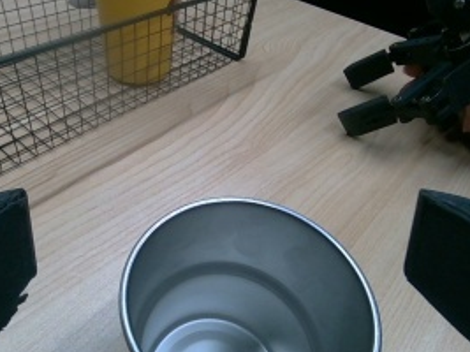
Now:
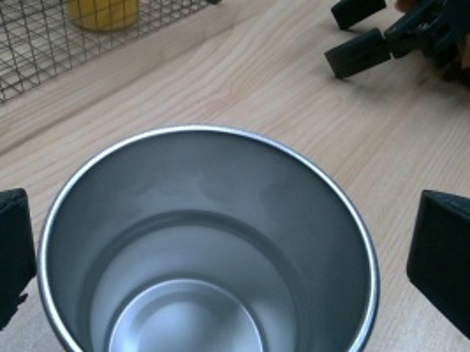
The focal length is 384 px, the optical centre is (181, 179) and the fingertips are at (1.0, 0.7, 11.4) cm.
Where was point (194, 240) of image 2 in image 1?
[225, 287]
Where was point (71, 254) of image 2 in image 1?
[133, 294]
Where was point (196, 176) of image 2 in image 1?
[231, 236]
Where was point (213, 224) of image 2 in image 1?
[242, 274]
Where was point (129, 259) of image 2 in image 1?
[171, 299]
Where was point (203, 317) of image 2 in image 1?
out of view
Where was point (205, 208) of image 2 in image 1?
[236, 261]
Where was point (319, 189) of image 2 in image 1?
[333, 254]
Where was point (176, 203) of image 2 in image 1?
[213, 255]
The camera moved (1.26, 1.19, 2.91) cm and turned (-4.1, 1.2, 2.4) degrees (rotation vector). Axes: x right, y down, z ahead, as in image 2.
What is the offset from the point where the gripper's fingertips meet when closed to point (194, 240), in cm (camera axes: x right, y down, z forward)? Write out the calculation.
Same point in image 1: (225, 287)
Lens distortion: small
Corrected for the turn = (225, 287) rotated by (4.1, -1.2, -2.4) degrees = (220, 256)
Disparity in x = 220 - 194 = 26 px
Pixels from centre = 220 - 181 = 39 px
Depth = (focal length * move right - pixels from centre * move ahead) / disparity = (384 * 1.26 - 39 * 2.91) / 26 = (483.84 - 113.49) / 26 = 370.35 / 26 = 14.2 cm
Right of the camera = (x - centre x) * depth / focal length = (194 - 181) * 14.2 / 384 = 0.5 cm
Down from the camera = (y - centre y) * depth / focal length = (240 - 179) * 14.2 / 384 = 2.3 cm
Offset = (right, down, depth) - fingertips = (0.5, 2.3, 14.2) - (1.0, 0.7, 11.4) = (-0.5, 1.6, 2.8) cm
Between the fingers? no
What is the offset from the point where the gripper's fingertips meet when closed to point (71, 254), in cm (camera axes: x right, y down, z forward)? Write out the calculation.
Same point in image 1: (133, 294)
Lens distortion: small
Corrected for the turn = (133, 294) rotated by (4.1, -1.2, -2.4) degrees = (130, 267)
Disparity in x = 130 - 71 = 59 px
Pixels from centre = 130 - 181 = -51 px
Depth = (focal length * move right - pixels from centre * move ahead) / disparity = (384 * 1.26 - (-51) * 2.91) / 59 = (483.84 - (-148.41)) / 59 = 632.25 / 59 = 10.7 cm
Right of the camera = (x - centre x) * depth / focal length = (71 - 181) * 10.7 / 384 = -3.1 cm
Down from the camera = (y - centre y) * depth / focal length = (254 - 179) * 10.7 / 384 = 2.1 cm
Offset = (right, down, depth) - fingertips = (-3.1, 2.1, 10.7) - (1.0, 0.7, 11.4) = (-4.1, 1.4, -0.7) cm
Between the fingers? maybe
